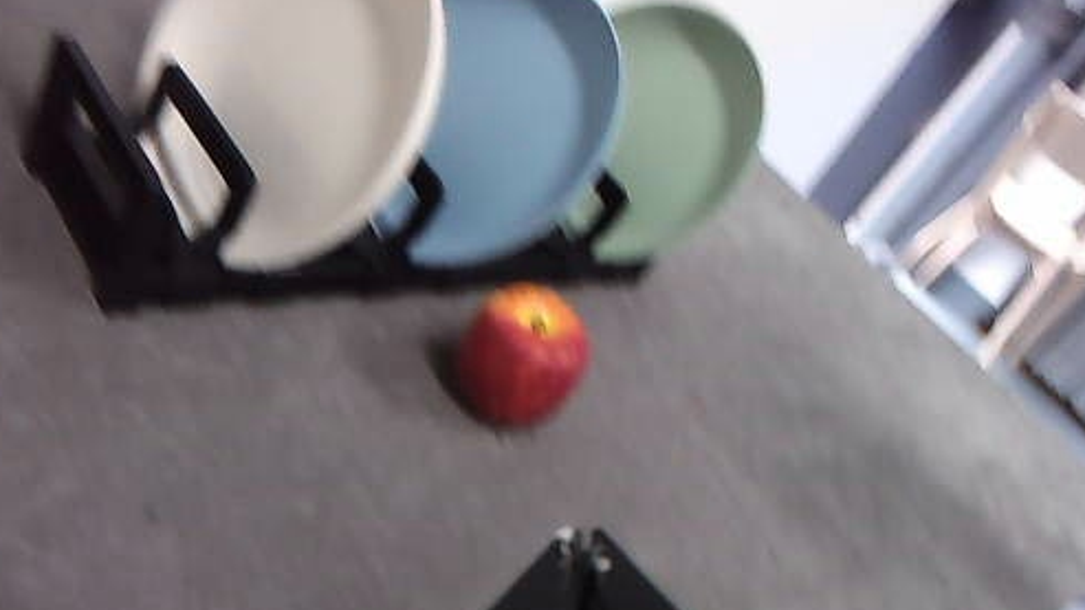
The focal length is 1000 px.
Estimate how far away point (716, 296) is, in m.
0.801
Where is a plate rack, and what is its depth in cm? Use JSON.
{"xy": [115, 197], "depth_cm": 48.5}
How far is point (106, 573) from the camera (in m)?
0.375
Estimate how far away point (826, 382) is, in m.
0.786
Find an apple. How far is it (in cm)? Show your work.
Pixel: (522, 351)
Edges: (473, 410), (566, 304)
Size in pixels = sqrt((566 - 473)^2 + (410 - 304)^2) = 141 px
Actual size: about 7.6 cm
Depth = focal length * actual size / size in pixels = 1000 * 7.6 / 141 = 53.9 cm
